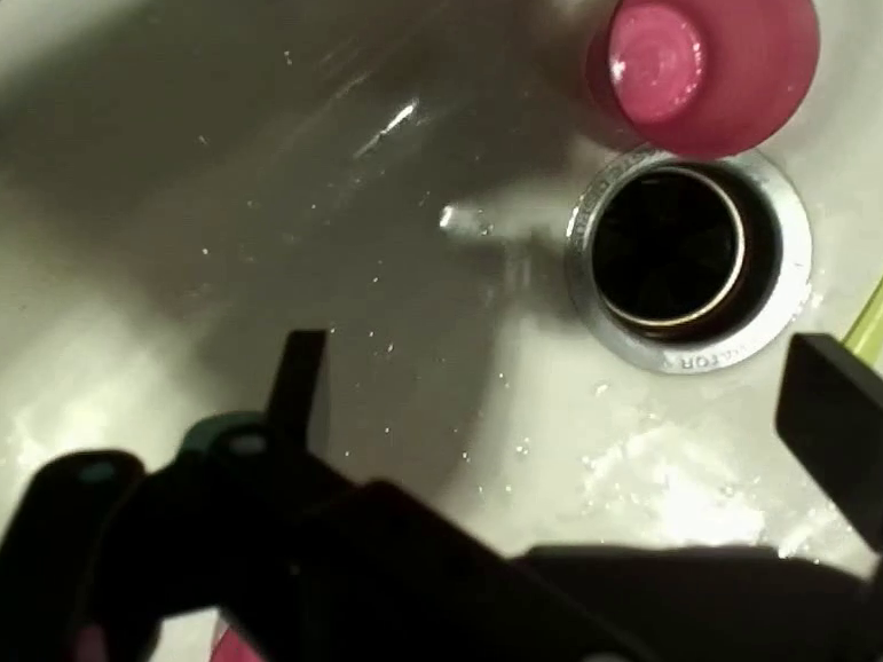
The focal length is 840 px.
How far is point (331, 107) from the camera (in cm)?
38.7
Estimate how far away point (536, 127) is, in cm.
38.4
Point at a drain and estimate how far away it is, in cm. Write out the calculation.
Position in the image: (687, 230)
Edge pixels: (568, 259), (810, 265)
Span in pixels = √((810 - 568)² + (265 - 259)²) = 242 px
True span ≈ 11.0 cm
Distance = focal length · true span / span in pixels = 840 · 11.0 / 242 = 38.2 cm
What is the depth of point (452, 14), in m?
0.38
